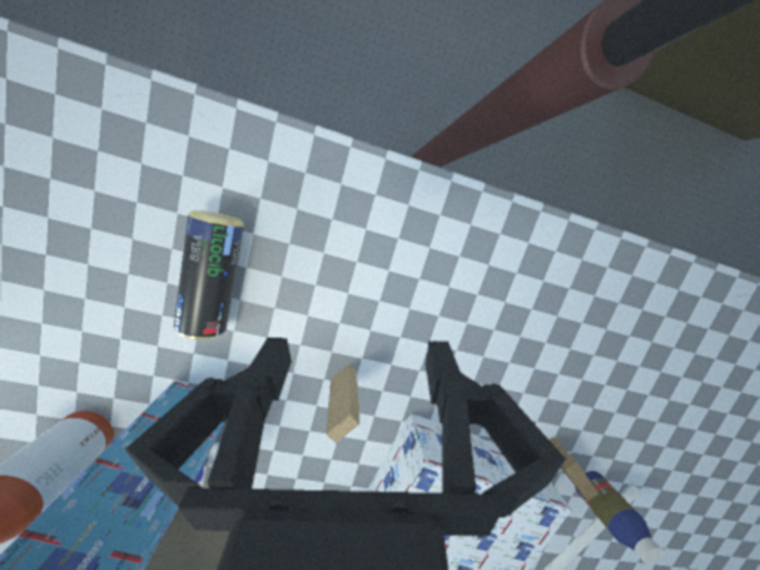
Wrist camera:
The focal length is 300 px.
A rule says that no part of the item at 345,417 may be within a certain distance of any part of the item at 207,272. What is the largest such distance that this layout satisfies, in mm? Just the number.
143

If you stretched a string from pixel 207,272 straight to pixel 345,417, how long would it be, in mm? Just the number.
204

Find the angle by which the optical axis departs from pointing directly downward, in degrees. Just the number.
15

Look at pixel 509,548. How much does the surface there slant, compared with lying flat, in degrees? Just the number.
0

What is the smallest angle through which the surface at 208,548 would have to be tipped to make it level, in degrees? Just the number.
90

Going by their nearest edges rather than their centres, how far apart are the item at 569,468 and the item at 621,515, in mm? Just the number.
27

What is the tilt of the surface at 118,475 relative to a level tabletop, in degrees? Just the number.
90

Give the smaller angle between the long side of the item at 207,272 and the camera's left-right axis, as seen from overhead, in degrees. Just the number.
75

